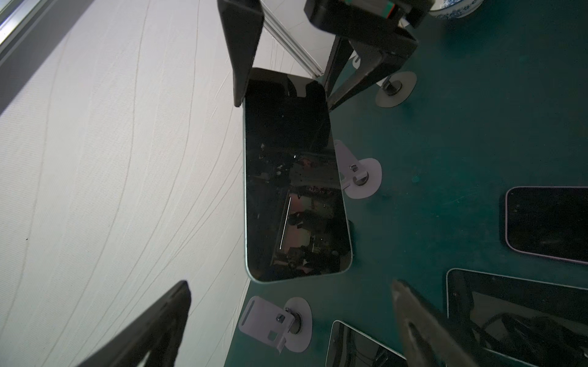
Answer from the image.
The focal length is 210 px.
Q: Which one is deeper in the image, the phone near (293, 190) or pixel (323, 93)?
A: pixel (323, 93)
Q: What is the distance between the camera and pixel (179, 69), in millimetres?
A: approx. 484 millimetres
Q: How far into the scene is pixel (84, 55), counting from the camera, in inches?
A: approx. 15 inches
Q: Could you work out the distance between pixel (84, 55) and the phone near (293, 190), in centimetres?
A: approx. 51 centimetres
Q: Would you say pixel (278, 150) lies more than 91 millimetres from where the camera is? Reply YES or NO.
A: YES
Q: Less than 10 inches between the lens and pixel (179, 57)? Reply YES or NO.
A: NO
